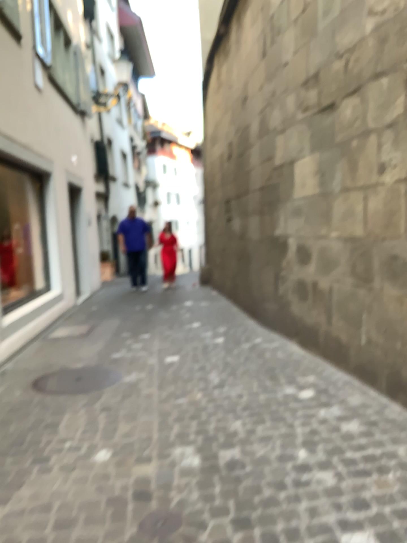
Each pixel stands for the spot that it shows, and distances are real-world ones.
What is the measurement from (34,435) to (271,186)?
3.27m

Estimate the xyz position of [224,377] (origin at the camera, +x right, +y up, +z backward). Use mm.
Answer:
(173, -877, -3588)

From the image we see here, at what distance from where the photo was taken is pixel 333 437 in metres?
2.47

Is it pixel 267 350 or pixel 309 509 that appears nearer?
pixel 309 509

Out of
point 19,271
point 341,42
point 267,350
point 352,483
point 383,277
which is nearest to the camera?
point 352,483

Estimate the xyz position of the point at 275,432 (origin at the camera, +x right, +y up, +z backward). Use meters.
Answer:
(0.41, -0.94, -2.59)

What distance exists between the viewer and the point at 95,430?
9.20ft

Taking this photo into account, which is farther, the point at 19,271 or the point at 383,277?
the point at 19,271

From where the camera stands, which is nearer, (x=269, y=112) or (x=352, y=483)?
(x=352, y=483)

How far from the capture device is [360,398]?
2.93 m

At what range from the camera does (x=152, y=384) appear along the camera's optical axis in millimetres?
3602

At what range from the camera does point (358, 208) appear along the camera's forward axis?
3211mm

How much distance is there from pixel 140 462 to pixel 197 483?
1.26 feet

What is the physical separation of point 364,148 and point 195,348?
8.11 feet

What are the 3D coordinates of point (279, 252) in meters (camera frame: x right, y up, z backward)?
(0.78, 0.13, -4.62)

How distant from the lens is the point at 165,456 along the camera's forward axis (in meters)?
2.44

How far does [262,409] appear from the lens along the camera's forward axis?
292cm

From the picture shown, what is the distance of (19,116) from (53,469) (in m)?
3.77

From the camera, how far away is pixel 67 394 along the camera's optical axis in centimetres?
343

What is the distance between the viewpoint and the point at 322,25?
3.61 m

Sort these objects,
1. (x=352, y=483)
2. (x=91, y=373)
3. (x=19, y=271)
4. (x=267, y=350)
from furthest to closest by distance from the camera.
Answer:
1. (x=19, y=271)
2. (x=267, y=350)
3. (x=91, y=373)
4. (x=352, y=483)

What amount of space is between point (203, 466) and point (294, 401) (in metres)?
0.93

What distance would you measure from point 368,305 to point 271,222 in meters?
1.88
